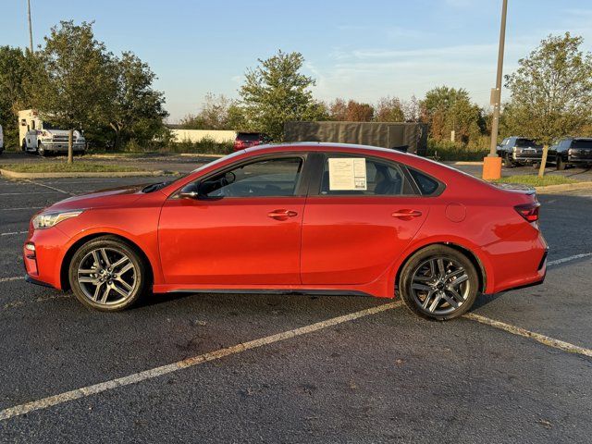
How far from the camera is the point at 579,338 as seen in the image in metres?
4.02

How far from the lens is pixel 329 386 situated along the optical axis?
3178 millimetres

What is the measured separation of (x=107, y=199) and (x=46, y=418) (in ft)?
6.95

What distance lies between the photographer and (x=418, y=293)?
4.34m

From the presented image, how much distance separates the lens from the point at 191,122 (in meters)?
60.3

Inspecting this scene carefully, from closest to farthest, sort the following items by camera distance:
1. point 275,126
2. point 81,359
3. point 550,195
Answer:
point 81,359 < point 550,195 < point 275,126

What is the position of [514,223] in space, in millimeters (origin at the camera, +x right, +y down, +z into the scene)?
(1920, 12, 4230)

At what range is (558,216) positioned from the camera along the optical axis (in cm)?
1014

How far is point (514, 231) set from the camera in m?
4.23

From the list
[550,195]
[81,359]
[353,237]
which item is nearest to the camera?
[81,359]

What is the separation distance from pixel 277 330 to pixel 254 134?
92.6ft

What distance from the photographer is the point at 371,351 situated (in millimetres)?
3688

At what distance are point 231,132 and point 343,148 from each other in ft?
147

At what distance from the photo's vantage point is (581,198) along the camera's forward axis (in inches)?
544

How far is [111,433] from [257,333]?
1.55m

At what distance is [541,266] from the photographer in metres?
4.37

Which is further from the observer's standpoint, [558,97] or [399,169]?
[558,97]

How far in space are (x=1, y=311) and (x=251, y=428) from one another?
115 inches

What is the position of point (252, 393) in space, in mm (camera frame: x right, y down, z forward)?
(-274, 1094, 3072)

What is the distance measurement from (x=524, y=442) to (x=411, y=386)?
2.51 ft

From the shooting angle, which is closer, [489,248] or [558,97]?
[489,248]

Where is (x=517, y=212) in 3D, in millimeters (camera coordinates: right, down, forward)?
(1954, -86, 4250)

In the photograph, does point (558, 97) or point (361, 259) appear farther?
point (558, 97)
